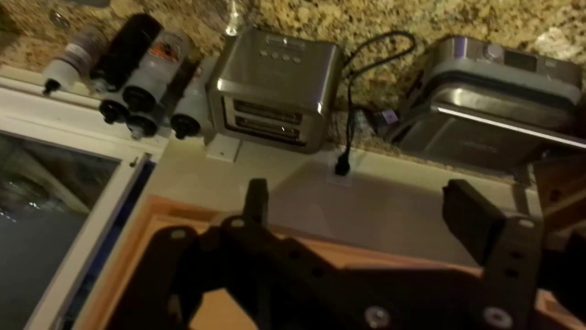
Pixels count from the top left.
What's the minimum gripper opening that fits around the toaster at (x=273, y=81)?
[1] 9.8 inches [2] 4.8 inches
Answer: 1
